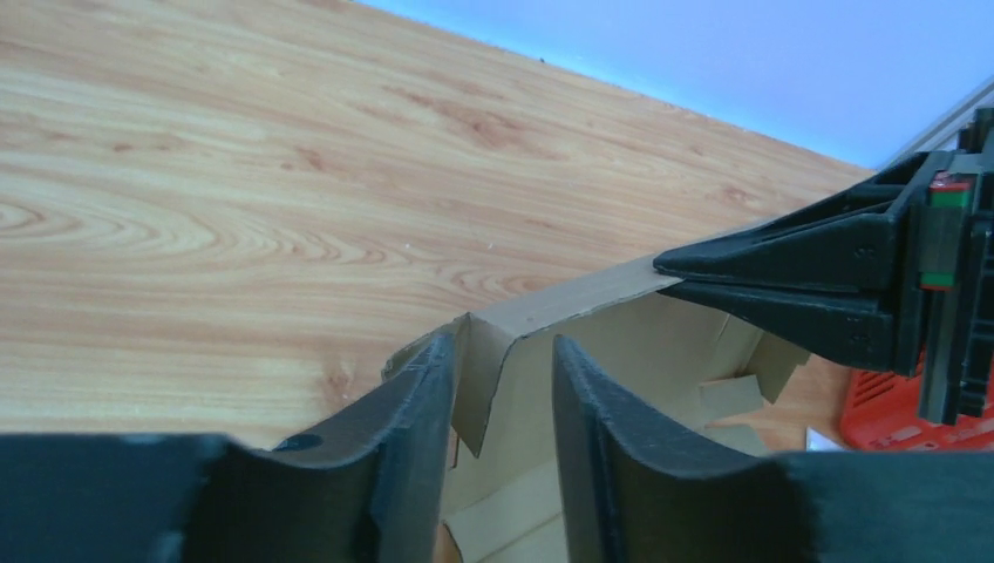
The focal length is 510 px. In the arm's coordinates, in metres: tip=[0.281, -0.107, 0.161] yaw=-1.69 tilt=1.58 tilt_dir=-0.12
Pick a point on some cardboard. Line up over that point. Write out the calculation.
Cardboard: at (702, 364)
Spot straight below the gripper: (489, 363)
Error right in the picture ≈ 0.133 m
Error up in the picture ≈ 0.054 m
Picture right, in the arm's axes = (cos(yaw), sin(yaw)) = (cos(-1.69), sin(-1.69)) = (-0.119, -0.993)
Picture up, in the arm's axes = (-sin(yaw), cos(yaw)) = (0.993, -0.119)
Move = error right * picture right + error up * picture up = 0.133 * (-0.119, -0.993) + 0.054 * (0.993, -0.119) = (0.038, -0.138) m
Target = tip + move = (0.281, -0.107) + (0.038, -0.138) = (0.319, -0.245) m
Distance to move = sqrt(0.038^2 + (-0.138)^2) = 0.143 m
Lined up before the move (within 0.02 m)? 0.143 >= 0.02, so no
